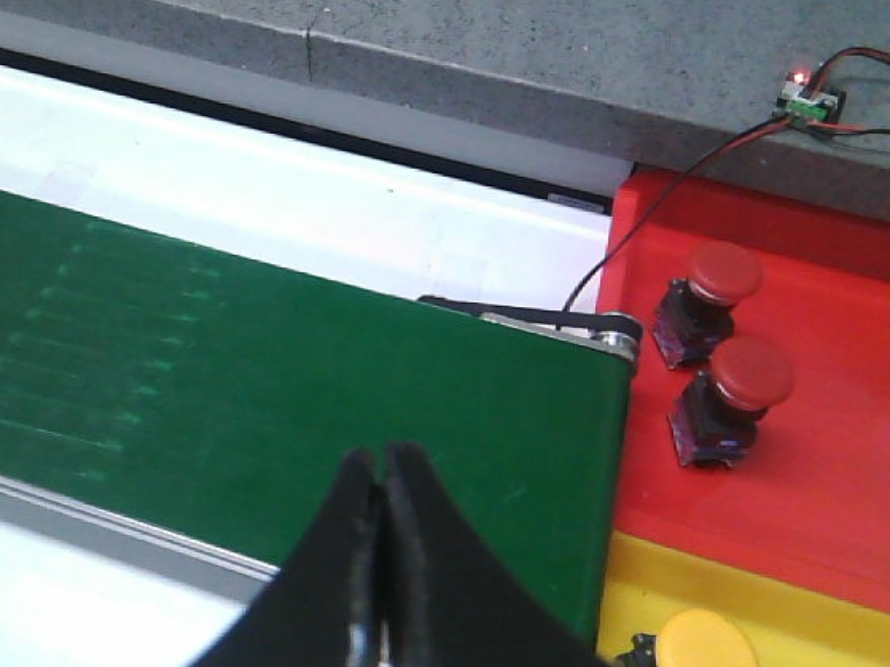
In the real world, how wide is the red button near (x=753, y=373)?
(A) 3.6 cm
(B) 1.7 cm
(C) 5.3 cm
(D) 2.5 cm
A
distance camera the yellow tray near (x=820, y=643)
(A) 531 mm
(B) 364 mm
B
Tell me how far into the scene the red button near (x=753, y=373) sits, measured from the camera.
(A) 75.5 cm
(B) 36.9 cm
B
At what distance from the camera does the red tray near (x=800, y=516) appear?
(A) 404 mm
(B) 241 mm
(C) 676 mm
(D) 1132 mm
A
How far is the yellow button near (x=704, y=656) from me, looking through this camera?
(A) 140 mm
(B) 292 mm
B
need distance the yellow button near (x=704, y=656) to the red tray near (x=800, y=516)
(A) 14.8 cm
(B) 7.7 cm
A
